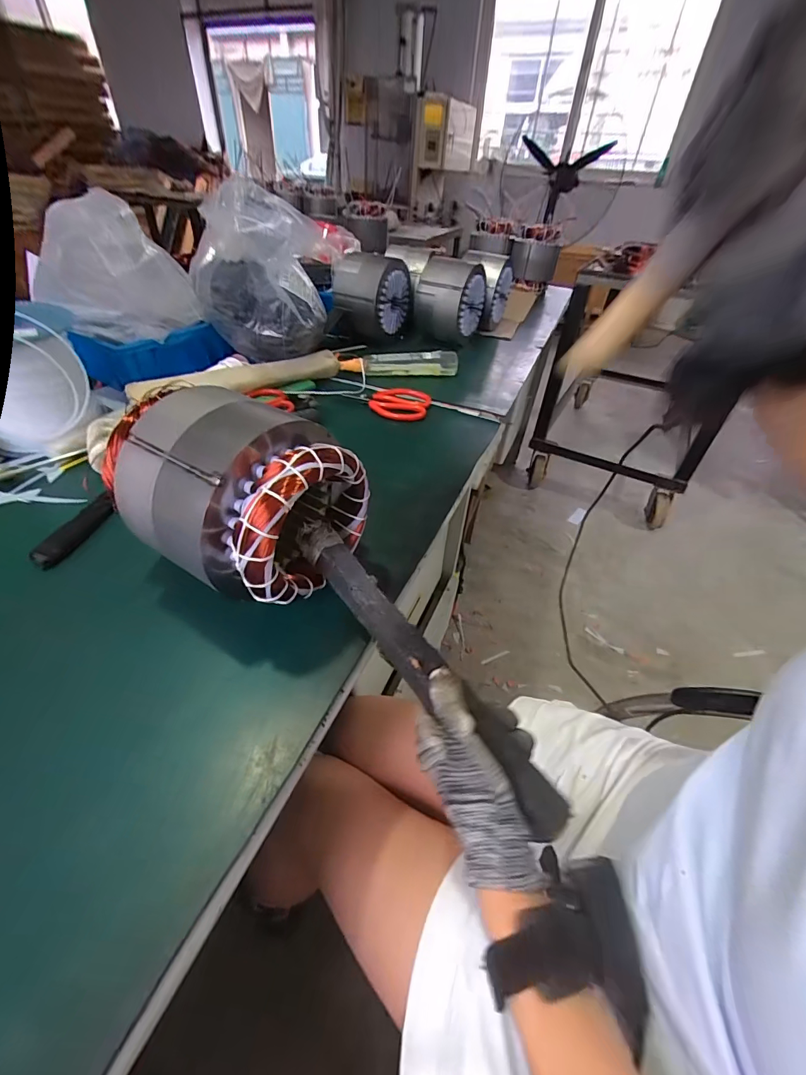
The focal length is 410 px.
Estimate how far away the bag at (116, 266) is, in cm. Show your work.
Edge pixels: (31, 297), (197, 298)
Real span ≈ 23.3 cm
Apparent span = √((197 − 31)² + (298 − 297)²) = 166 px
Depth = focal length × real span / apparent span = 410 × 23.3 / 166 = 57.5 cm
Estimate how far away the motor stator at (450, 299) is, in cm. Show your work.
Edge pixels: (451, 257), (451, 344)
Real span ≈ 19.3 cm
Apparent span = 344 − 257 = 87 px
Depth = focal length × real span / apparent span = 410 × 19.3 / 87 = 91.0 cm
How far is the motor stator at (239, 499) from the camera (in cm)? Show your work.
Edge pixels: (113, 446), (361, 538)
Real span ≈ 22.4 cm
Apparent span = √((361 − 113)² + (538 − 446)²) = 265 px
Depth = focal length × real span / apparent span = 410 × 22.4 / 265 = 34.7 cm
